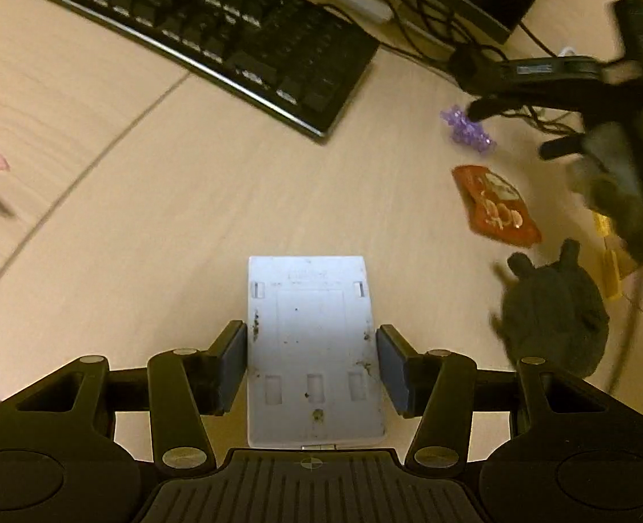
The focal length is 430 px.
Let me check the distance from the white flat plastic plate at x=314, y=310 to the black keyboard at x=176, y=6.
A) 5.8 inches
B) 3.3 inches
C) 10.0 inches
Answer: C)
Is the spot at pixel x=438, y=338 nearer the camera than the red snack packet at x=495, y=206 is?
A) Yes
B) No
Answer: A)
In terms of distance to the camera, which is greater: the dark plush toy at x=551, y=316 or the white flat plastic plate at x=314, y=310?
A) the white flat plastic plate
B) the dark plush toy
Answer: B)
